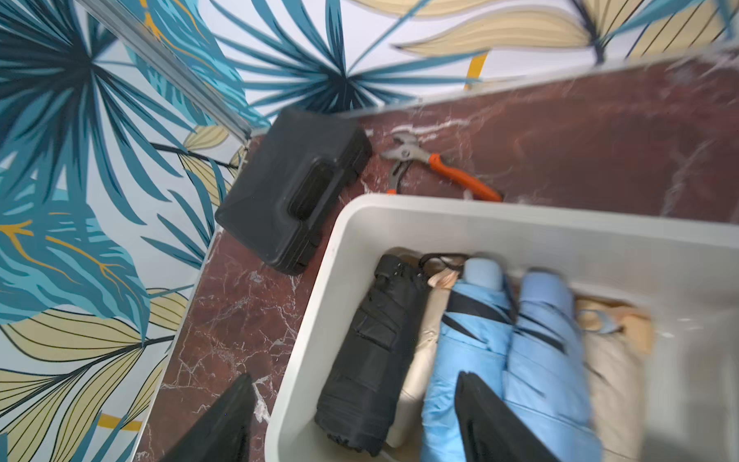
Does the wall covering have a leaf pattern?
Yes, the wall covering is decorated with large leaves.

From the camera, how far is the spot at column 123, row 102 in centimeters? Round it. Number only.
46

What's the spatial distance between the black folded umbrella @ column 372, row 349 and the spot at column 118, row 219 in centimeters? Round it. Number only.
50

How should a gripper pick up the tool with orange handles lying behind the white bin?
Grip it firmly by one of its orange handles and keep clear of the metal jaws.

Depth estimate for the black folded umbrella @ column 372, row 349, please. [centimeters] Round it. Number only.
24

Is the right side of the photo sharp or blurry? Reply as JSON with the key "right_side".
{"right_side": "blurry"}

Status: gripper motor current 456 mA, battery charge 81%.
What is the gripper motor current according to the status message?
456 mA

